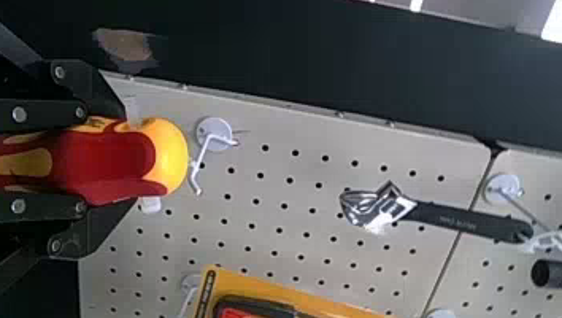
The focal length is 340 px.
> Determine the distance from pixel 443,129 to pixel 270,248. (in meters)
0.217
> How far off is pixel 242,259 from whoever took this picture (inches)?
14.7
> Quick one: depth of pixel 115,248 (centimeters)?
37.3
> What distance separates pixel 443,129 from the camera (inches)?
13.8
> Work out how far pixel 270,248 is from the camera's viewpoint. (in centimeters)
36.7
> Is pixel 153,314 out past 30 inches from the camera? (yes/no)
No
